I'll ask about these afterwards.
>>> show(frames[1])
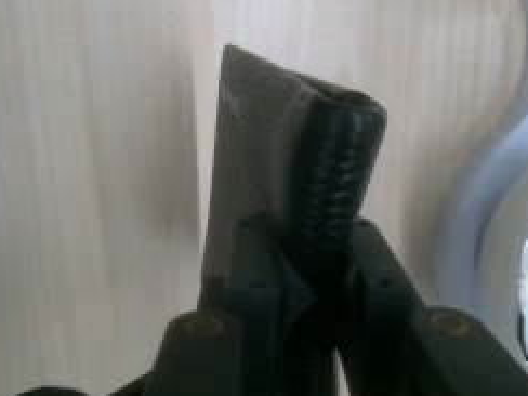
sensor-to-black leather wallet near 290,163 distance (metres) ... 0.085
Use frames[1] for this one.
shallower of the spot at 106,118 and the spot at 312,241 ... spot at 312,241
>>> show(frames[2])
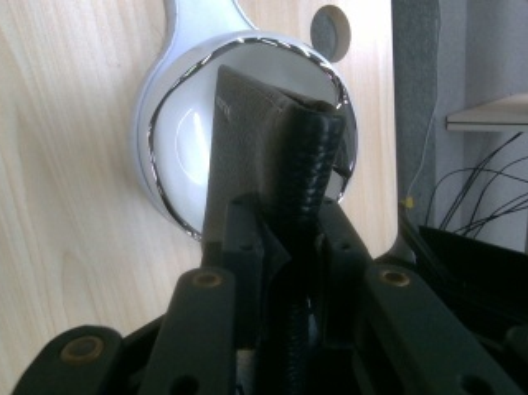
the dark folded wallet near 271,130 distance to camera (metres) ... 0.087
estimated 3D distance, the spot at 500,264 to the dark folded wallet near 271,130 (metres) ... 1.334
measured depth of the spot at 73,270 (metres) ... 0.248
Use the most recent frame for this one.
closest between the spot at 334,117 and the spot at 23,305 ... spot at 334,117
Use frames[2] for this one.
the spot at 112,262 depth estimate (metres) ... 0.262
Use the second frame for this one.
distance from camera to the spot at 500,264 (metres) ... 1.169
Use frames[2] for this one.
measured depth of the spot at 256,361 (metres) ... 0.091
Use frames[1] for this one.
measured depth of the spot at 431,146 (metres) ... 0.254
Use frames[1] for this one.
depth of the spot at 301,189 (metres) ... 0.083
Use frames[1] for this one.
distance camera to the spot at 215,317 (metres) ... 0.072
